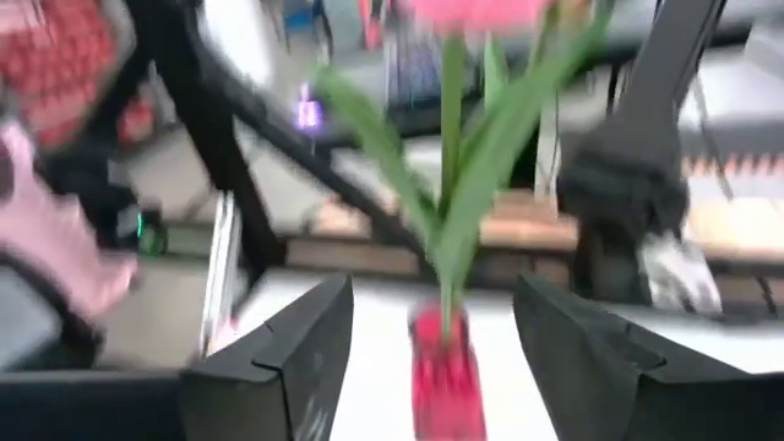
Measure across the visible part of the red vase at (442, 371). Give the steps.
True size: about 4.4 cm
Edge pixels: (412, 372), (478, 370)
Size in the image = sqrt((478 - 412)^2 + (372 - 370)^2) = 66 px
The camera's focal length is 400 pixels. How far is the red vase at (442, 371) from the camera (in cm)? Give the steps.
Depth = focal length * true size / size in the image = 400 * 4.4 / 66 = 26.7 cm
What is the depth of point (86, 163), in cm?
47.2
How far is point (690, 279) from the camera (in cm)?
34.0
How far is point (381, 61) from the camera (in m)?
0.87
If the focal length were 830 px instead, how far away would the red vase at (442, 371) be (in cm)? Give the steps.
Depth = focal length * true size / size in the image = 830 * 4.4 / 66 = 55.3 cm
